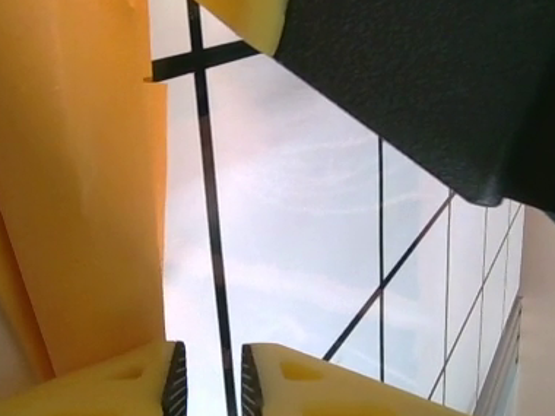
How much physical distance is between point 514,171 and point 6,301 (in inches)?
2.75

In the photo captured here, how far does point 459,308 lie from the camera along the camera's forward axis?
0.36m

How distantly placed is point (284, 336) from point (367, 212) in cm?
6.2

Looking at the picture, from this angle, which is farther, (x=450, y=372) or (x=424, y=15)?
(x=450, y=372)

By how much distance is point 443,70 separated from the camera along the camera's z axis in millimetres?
69

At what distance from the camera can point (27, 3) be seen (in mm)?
66

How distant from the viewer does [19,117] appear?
0.232 feet

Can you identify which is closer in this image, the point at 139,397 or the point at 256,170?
the point at 139,397

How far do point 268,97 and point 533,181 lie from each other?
0.230 ft

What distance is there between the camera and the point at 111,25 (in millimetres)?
81

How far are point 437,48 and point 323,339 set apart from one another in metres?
0.13

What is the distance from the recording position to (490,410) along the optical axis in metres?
0.52

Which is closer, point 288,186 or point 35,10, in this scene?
point 35,10

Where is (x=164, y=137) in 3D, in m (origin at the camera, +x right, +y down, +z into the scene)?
(-0.021, -0.013, 0.103)

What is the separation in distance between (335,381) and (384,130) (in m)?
0.03

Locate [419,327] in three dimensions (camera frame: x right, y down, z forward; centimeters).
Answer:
(6.6, 5.5, 28.6)

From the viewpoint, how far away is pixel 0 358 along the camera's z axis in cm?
8.0

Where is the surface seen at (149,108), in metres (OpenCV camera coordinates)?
(-0.022, -0.017, 0.095)

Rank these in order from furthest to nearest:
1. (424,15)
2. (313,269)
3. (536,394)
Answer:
(536,394) > (313,269) > (424,15)

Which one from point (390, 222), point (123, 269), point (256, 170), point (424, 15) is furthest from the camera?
point (390, 222)

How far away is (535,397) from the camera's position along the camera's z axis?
0.68 meters

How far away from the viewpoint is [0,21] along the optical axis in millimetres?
65

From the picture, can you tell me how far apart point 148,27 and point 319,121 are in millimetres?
75
